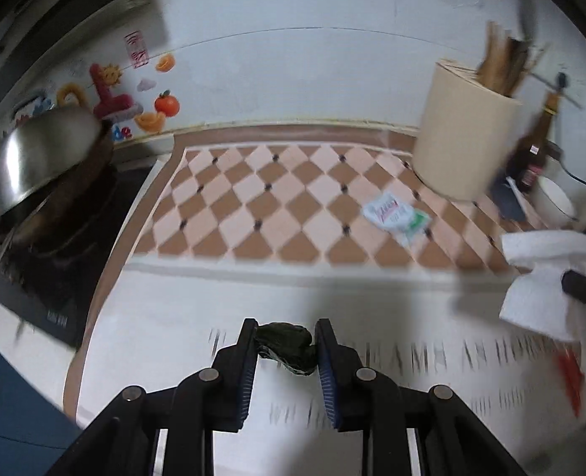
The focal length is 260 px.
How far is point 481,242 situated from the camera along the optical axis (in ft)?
1.041

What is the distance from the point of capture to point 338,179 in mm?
413

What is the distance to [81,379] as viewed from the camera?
0.219m

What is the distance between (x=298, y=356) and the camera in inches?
4.24

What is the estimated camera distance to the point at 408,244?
1.065 ft

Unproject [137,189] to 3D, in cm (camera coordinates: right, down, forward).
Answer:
(-30.2, -10.1, 43.4)

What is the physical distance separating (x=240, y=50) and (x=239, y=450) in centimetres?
58.6

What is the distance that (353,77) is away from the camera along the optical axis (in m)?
0.404

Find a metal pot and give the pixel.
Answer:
(38, 158)

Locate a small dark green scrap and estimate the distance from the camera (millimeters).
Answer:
(286,346), 109 millimeters

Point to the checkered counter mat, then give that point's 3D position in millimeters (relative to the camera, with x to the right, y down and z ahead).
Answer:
(283, 208), at (-13, -44, 379)

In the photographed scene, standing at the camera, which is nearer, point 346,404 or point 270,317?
point 346,404

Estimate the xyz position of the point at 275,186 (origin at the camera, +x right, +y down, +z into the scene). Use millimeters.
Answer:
(-27, -84, 413)

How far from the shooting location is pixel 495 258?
298 millimetres

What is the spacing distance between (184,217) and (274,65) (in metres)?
0.319

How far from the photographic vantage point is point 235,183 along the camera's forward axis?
0.425 meters

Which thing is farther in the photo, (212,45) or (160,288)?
(212,45)

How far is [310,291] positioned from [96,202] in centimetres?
35.6

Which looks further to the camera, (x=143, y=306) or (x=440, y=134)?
(x=440, y=134)

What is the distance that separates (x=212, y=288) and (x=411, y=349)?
0.243 metres
